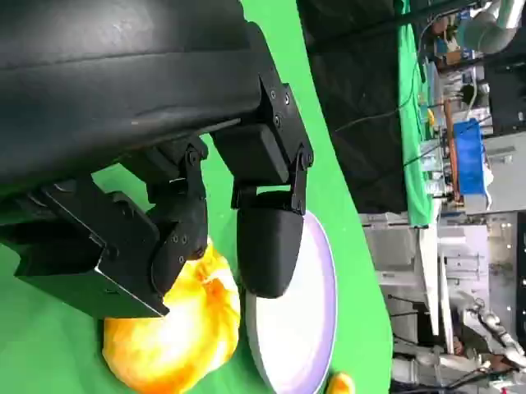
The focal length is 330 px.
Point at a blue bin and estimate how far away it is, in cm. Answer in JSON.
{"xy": [468, 139], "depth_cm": 99.9}
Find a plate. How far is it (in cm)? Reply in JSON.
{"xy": [291, 328], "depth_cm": 35.2}
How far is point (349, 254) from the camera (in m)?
0.572
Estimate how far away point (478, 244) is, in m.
5.694
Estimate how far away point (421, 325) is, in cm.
357.5
